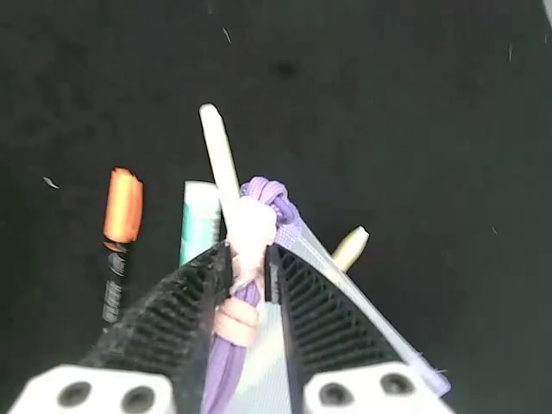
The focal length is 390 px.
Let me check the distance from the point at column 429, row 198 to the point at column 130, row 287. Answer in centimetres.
~22.9 centimetres.
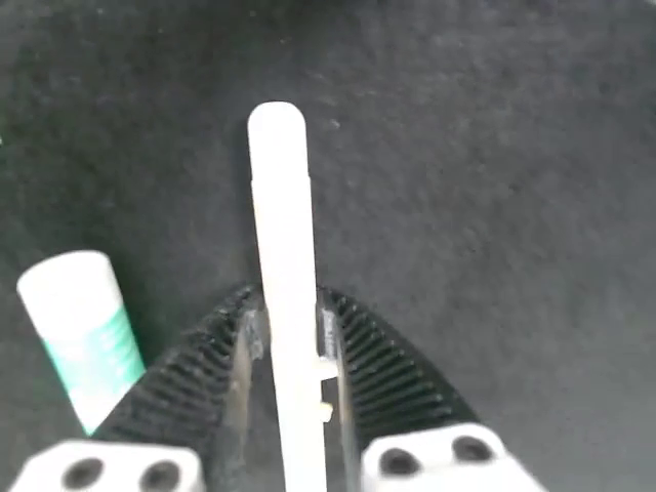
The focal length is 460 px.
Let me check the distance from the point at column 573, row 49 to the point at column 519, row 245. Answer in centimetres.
~5.0 centimetres.
